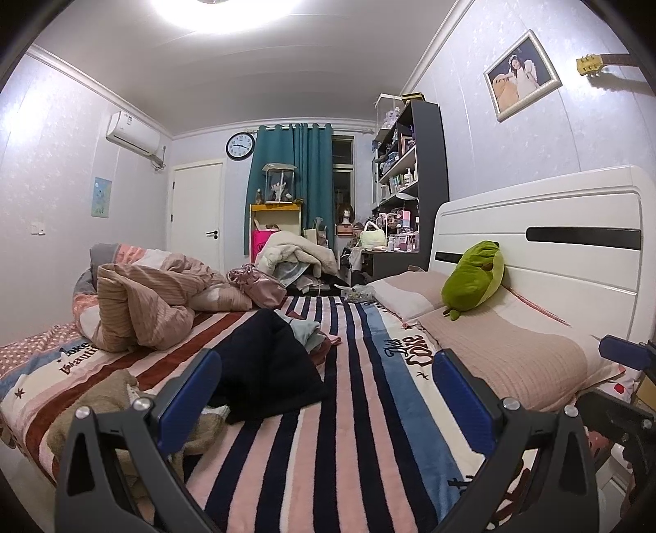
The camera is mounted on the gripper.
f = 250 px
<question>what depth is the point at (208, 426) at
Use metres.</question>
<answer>0.326 m</answer>
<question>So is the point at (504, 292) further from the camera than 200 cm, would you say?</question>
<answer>No</answer>
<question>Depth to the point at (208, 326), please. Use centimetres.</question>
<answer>90.9 cm</answer>
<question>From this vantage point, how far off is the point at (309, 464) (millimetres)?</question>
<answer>308 mm</answer>
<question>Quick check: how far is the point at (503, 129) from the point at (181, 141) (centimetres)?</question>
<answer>403.0 cm</answer>
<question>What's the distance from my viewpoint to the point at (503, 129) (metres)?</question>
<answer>0.917 m</answer>
